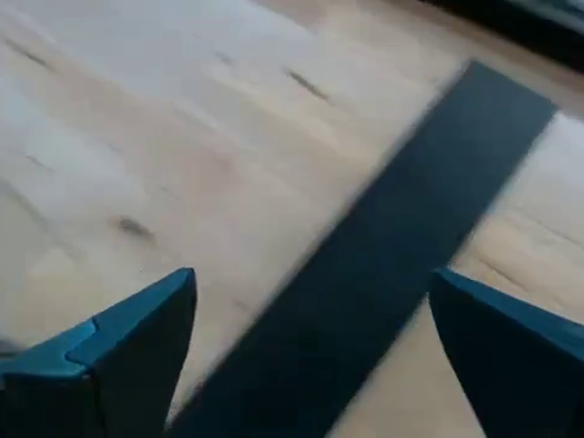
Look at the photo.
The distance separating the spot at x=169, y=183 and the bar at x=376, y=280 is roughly 10.9 cm.
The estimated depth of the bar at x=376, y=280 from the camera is 17.6 cm.
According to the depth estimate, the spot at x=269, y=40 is 22.4 cm from the camera.
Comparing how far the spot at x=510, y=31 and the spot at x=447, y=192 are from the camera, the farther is the spot at x=510, y=31.
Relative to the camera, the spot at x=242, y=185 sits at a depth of 19.2 cm.
